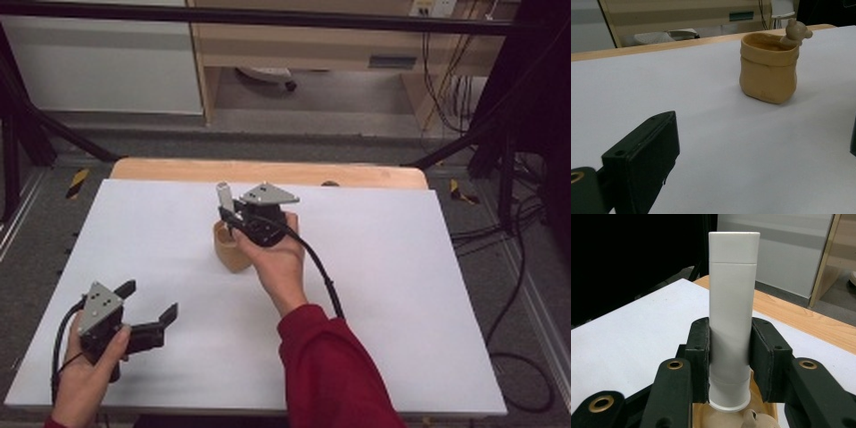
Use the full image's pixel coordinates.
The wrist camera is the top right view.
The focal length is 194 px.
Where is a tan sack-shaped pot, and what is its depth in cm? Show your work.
Position in the image: (769, 67)
Endpoints: (740, 48), (795, 66)
Apparent size = √((795 − 740)² + (66 − 48)²) = 58 px
Physical size ≈ 7.5 cm
Distance from the camera = focal length × physical size ÷ apparent size = 194 × 7.5 ÷ 58 = 25.1 cm
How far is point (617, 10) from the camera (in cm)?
114.4
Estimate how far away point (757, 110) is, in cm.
26.2
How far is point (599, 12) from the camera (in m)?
1.098
